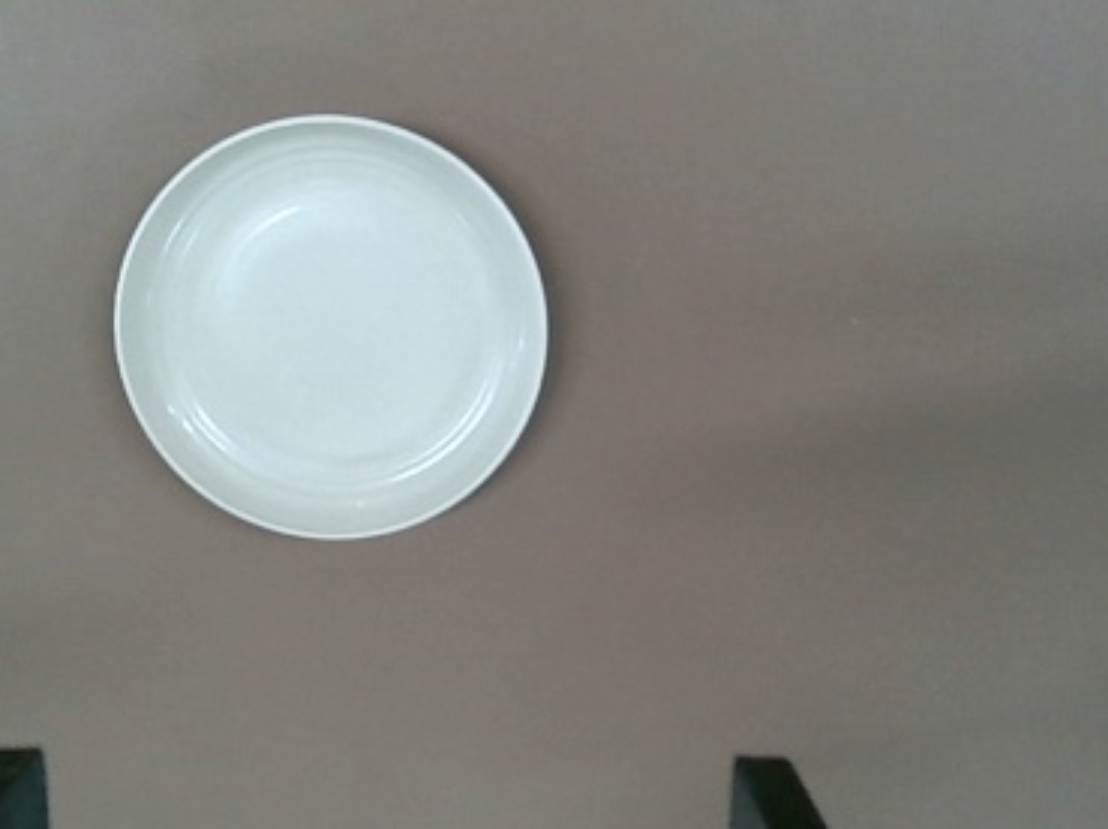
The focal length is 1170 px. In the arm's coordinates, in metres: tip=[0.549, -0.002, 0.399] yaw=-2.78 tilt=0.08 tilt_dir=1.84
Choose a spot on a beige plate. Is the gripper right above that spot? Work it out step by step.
Beige plate: pixel (334, 325)
Where the gripper would land: (450, 324)
Error right in the picture ~ -0.055 m
Error up in the picture ~ 0.001 m
Picture right, in the arm's axes = (cos(yaw), sin(yaw)) = (cos(-2.78), sin(-2.78)) = (-0.935, -0.354)
Picture up, in the arm's axes = (-sin(yaw), cos(yaw)) = (0.354, -0.935)
Move = error right * picture right + error up * picture up = -0.055 * (-0.935, -0.354) + 0.001 * (0.354, -0.935) = (0.052, 0.019) m
Target = tip + move = (0.549, -0.002) + (0.052, 0.019) = (0.601, 0.017) m
Distance to move = sqrt(0.052**2 + 0.019**2) = 0.055 m
Lined up (within 0.02 m)? 0.055 >= 0.02, so no
